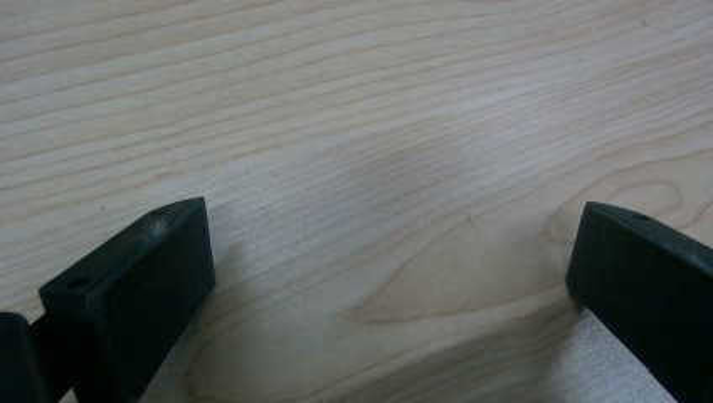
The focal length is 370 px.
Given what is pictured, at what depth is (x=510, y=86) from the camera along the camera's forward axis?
12.6cm

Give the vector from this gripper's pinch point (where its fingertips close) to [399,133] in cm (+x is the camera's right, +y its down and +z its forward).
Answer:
(0.4, -2.9, 0.4)

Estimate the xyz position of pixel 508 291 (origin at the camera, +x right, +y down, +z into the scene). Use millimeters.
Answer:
(41, 24, 98)

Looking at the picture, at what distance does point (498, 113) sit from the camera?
0.398ft

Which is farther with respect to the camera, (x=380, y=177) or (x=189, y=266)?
(x=380, y=177)

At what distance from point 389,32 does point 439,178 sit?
2.47 inches

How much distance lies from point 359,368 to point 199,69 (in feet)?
0.364

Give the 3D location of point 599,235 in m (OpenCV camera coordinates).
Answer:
(0.051, 0.007, 0.076)

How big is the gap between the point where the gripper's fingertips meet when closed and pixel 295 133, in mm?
42

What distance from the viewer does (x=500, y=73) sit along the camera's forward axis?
128 millimetres

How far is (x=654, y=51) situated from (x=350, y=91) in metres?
0.113

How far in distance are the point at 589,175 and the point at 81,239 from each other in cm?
15.1

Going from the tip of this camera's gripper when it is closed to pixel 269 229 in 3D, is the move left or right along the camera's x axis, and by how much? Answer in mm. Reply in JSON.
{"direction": "left", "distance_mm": 34}

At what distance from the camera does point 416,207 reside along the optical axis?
0.107 metres

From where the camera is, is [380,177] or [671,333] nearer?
[671,333]

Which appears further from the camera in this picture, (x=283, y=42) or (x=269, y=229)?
(x=283, y=42)

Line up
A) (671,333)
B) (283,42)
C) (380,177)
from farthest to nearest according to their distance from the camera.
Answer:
(283,42)
(380,177)
(671,333)

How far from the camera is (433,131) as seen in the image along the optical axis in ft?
0.387

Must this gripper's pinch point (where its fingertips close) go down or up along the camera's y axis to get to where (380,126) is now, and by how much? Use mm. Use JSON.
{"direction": "up", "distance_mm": 32}

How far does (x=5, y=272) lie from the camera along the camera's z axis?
0.322 ft

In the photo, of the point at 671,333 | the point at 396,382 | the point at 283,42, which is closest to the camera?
the point at 671,333

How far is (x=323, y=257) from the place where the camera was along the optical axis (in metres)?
0.101

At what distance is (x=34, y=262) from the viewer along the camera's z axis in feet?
0.326

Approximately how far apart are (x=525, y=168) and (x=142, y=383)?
111 millimetres

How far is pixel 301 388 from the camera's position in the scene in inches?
3.46

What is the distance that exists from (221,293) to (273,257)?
16 mm

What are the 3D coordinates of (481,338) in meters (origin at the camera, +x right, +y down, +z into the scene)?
(0.032, 0.035, 0.093)
